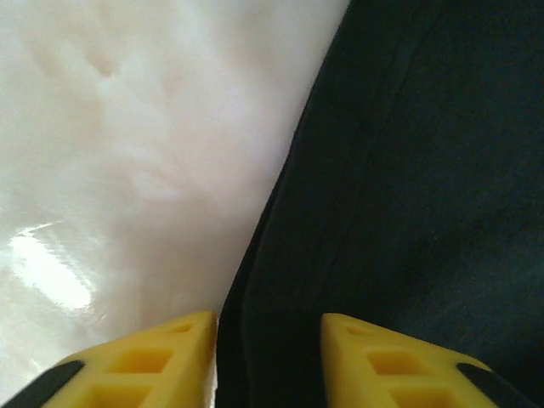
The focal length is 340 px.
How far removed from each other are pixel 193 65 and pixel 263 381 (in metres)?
0.091

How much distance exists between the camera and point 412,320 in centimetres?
11.0

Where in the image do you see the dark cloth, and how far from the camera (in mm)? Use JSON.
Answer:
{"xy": [426, 170], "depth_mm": 105}

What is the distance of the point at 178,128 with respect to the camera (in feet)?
0.292

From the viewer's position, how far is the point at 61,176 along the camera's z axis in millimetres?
84

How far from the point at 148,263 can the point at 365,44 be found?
86 millimetres

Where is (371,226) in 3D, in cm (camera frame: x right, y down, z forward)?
(3.2, 0.6, 10.2)

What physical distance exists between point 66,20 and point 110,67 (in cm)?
1.4

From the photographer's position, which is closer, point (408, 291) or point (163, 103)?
point (163, 103)

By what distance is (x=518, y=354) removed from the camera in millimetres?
126

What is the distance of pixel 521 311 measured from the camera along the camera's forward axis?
12.4 cm

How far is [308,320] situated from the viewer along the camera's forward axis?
99 mm

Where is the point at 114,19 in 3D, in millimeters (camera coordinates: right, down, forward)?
(-38, -47, 82)

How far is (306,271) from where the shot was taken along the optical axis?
0.098 metres

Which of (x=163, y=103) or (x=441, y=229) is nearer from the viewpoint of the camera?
(x=163, y=103)

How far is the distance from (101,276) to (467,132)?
4.65 inches

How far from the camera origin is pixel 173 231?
0.303 ft

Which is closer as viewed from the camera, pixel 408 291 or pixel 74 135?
pixel 74 135
